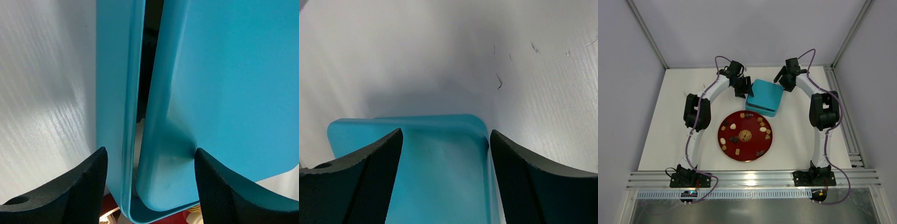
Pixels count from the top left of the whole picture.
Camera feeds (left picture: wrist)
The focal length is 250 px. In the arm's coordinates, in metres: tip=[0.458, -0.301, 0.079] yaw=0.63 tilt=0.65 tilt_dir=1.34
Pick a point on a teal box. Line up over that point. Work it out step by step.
Teal box: at (237, 65)
Where the gripper would land: (150, 153)
Gap right in the image ≈ 0.045 m
Gap up in the image ≈ 0.051 m
Image right, in the arm's axes = (cos(yaw), sin(yaw)) = (cos(0.63), sin(0.63)) = (0.808, 0.589)
Image up, in the arm's axes = (-sin(yaw), cos(yaw)) = (-0.589, 0.808)
Move = gap right * image right + gap up * image up = 0.045 * (0.808, 0.589) + 0.051 * (-0.589, 0.808) = (0.006, 0.068) m
Goal = tip + move = (0.458, -0.301) + (0.006, 0.068) = (0.464, -0.233) m
Length of the move = sqrt(0.006^2 + 0.068^2) = 0.068 m
Lined up before moving (within 0.02 m)? 0.068 >= 0.02, so no
